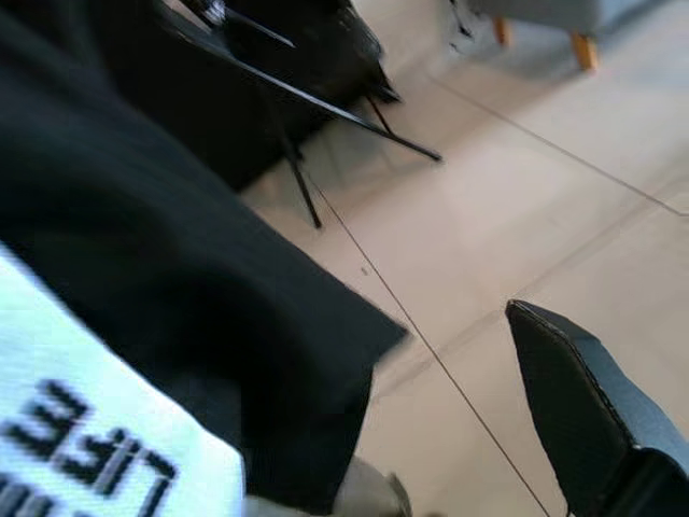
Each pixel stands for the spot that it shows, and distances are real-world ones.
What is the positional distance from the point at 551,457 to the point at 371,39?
1062 millimetres

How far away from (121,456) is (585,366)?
102 mm

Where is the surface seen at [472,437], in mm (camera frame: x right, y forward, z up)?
(232, 778, -334)

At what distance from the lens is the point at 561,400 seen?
0.084 meters

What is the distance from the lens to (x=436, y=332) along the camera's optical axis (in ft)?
3.005

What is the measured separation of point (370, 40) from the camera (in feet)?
3.279

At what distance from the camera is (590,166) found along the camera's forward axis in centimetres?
96.3

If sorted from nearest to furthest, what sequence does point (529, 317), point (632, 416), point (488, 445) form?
point (632, 416) → point (529, 317) → point (488, 445)

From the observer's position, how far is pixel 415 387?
87.7cm

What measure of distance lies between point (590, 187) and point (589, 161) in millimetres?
76

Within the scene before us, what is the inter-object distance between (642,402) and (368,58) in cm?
101.5

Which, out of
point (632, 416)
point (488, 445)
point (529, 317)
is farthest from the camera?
point (488, 445)

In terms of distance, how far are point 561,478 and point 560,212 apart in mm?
963

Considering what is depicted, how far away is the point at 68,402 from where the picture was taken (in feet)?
0.317

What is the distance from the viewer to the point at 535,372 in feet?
0.310

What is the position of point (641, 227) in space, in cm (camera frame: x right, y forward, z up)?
(59.2, 85.5, 5.0)

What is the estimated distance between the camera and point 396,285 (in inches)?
40.21

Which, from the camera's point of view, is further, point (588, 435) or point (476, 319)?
point (476, 319)

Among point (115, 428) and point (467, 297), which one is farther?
point (467, 297)

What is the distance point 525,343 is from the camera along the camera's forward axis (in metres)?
0.099

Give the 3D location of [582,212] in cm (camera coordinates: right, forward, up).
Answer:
(50.8, 91.4, 8.5)

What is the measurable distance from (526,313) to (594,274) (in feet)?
2.863

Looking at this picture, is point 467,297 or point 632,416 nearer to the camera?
point 632,416
